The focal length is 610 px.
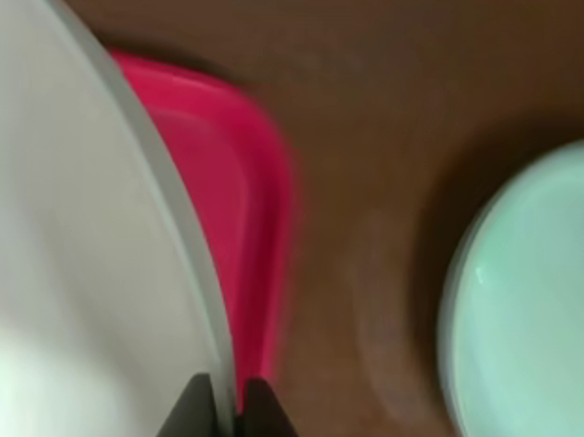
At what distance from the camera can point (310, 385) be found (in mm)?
289

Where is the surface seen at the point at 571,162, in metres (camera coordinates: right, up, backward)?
(0.151, 0.031, -0.346)

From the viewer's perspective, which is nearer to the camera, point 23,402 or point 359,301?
point 23,402

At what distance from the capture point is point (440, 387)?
31.8cm

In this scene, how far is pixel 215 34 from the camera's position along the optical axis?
0.275 meters

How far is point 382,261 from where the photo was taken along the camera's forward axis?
30.6 cm

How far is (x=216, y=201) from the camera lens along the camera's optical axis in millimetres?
271

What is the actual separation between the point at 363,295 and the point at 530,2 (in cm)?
19.4

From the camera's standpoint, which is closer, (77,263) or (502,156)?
(77,263)

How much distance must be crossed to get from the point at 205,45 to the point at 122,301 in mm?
189

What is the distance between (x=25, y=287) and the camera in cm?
11.6

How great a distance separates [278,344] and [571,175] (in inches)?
7.43

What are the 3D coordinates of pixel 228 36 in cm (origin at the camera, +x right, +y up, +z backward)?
(-3.0, 8.5, -27.7)

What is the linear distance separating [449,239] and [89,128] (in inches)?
9.95

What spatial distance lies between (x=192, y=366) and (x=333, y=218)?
0.638 ft

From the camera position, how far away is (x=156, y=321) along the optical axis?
0.355 feet

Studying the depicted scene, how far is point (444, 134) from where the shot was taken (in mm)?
324

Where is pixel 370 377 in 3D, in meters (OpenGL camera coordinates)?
(0.037, -0.076, -0.302)

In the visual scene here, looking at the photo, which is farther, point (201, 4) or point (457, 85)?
point (457, 85)

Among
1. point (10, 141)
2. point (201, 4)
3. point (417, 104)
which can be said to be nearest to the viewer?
point (10, 141)

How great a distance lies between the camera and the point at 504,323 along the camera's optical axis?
0.329 metres

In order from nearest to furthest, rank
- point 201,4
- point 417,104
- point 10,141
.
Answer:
point 10,141 < point 201,4 < point 417,104

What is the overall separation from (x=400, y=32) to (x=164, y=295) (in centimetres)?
24.9
